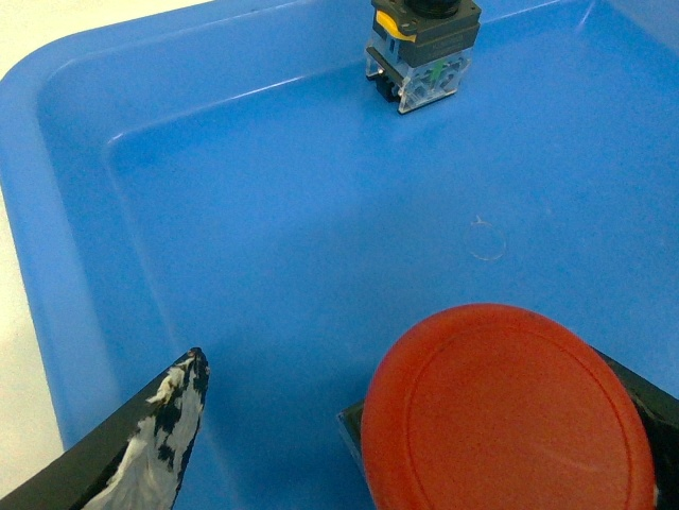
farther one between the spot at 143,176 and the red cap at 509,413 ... spot at 143,176
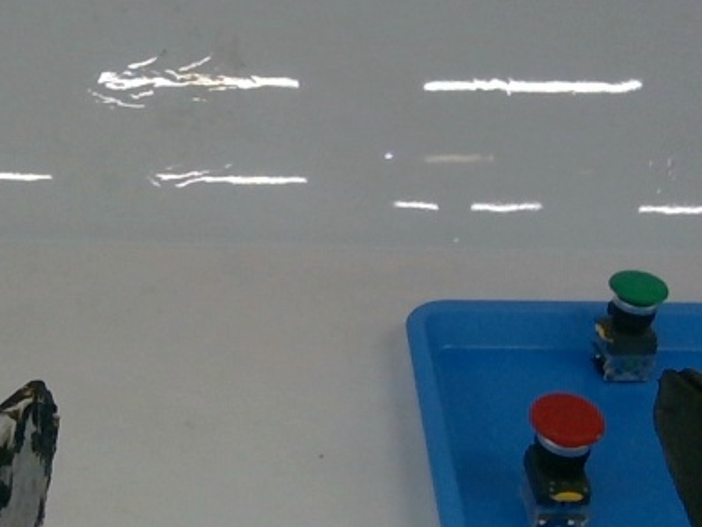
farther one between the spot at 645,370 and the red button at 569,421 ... spot at 645,370
